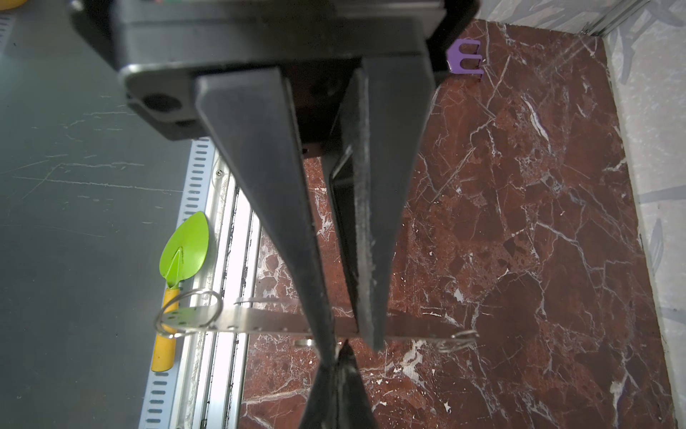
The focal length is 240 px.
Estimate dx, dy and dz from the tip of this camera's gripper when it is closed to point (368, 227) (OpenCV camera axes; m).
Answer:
(0.011, -0.047, -0.027)

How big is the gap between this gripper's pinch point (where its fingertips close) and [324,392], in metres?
0.027

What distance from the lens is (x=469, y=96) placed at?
1.587 feet

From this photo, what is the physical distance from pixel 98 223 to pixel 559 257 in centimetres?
77.8

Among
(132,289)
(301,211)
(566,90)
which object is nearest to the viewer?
(301,211)

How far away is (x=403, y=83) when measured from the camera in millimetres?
61

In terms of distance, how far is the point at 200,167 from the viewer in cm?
40.8

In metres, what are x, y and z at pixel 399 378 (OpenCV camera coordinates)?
(0.101, 0.234, 0.373)

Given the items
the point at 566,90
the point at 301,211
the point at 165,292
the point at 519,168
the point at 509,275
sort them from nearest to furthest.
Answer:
1. the point at 301,211
2. the point at 165,292
3. the point at 509,275
4. the point at 519,168
5. the point at 566,90

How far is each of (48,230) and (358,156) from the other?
1.759ft

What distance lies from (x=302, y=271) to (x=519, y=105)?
0.614m

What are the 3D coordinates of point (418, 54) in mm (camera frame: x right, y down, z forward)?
(21, -38, 61)

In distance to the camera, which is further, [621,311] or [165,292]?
[621,311]

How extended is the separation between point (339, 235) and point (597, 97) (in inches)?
28.86

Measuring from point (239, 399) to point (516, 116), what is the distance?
0.678 meters

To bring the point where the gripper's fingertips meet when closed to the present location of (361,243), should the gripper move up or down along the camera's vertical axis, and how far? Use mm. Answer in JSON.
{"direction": "up", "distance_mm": 43}

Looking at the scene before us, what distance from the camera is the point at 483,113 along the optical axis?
479 mm

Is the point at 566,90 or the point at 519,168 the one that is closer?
the point at 519,168

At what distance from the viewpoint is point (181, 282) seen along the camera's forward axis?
1.211 feet

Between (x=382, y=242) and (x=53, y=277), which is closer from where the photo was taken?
(x=382, y=242)

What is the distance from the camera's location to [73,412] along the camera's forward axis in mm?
328

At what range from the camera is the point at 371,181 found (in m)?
0.064

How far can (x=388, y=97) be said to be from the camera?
6.1 cm

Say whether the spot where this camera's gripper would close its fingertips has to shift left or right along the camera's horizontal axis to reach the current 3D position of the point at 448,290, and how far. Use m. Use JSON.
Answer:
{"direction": "right", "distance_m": 0.194}

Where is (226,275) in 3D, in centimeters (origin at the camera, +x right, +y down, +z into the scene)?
(-16.9, 8.7, 38.2)

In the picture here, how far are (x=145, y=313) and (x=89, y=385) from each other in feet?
0.349

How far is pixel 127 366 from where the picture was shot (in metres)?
0.343
